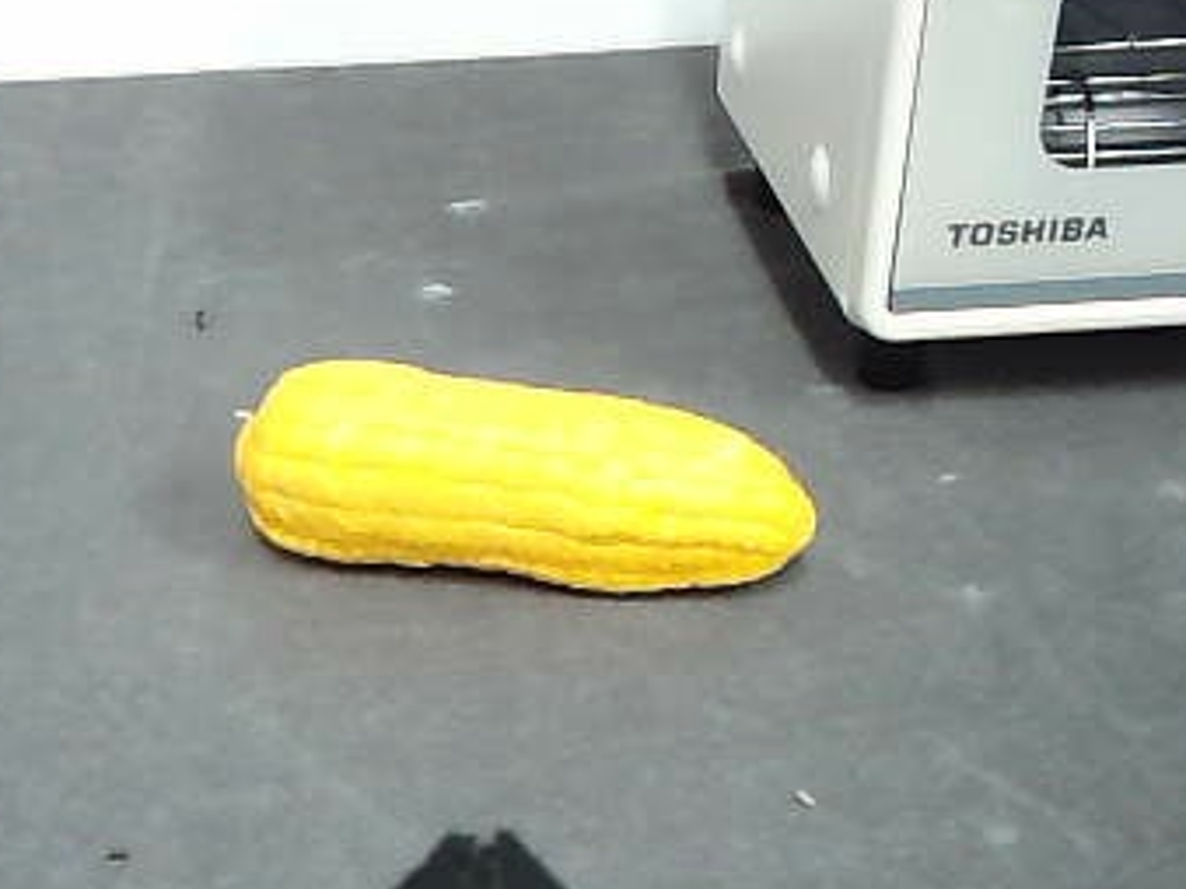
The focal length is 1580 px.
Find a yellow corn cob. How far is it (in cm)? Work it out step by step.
Pixel: (523, 474)
Endpoints: (232, 448), (816, 514)
Span in pixels = sqrt((816 - 232)^2 + (514 - 448)^2) = 588 px
True span ≈ 13.6 cm
Distance from the camera = focal length * true span / span in pixels = 1580 * 13.6 / 588 = 36.5 cm
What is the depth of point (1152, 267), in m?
0.411
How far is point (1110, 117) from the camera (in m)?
0.387
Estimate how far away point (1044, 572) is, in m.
0.370
